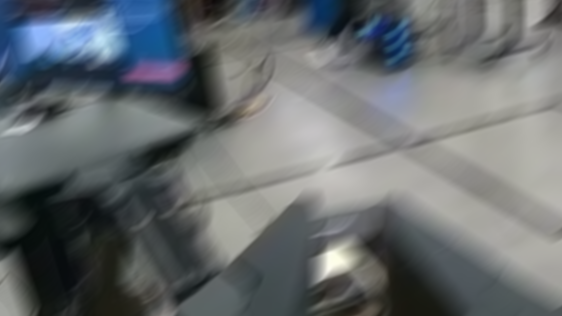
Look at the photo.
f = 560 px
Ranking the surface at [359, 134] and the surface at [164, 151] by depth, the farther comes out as the surface at [359, 134].
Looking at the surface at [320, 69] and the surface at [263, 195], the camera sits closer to the surface at [263, 195].
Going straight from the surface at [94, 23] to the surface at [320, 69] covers 4.38 m.
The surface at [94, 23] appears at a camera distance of 1.15 m.
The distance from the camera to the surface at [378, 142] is 3.64 m.
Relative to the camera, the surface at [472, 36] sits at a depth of 5.44 m.
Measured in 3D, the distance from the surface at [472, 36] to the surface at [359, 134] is 2.38 m.
